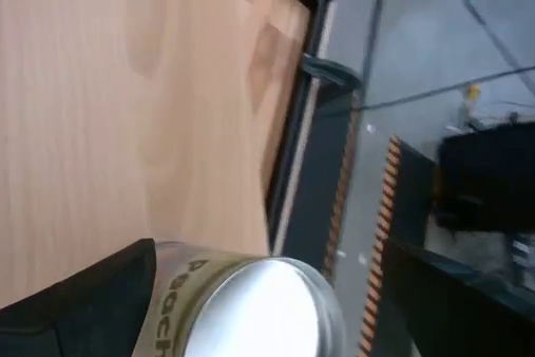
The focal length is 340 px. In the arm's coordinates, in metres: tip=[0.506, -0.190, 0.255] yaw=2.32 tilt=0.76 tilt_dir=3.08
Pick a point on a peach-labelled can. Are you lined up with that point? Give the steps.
Peach-labelled can: pixel (245, 323)
Spot straight below the gripper: (242, 249)
Gap right in the image ≈ -0.001 m
Gap up in the image ≈ -0.025 m
Image right, in the arm's axes = (cos(yaw), sin(yaw)) = (cos(2.32), sin(2.32)) = (-0.681, 0.732)
Image up, in the arm's axes = (-sin(yaw), cos(yaw)) = (-0.732, -0.681)
Move = gap right · image right + gap up · image up = -0.001 · (-0.681, 0.732) + (-0.025) · (-0.732, -0.681) = (0.019, 0.016) m
Target = tip + move = (0.506, -0.190) + (0.019, 0.016) = (0.525, -0.174) m
Length of the move = √(0.019² + 0.016²) = 0.025 m
Lined up (within 0.02 m)? 0.025 ≥ 0.02, so no
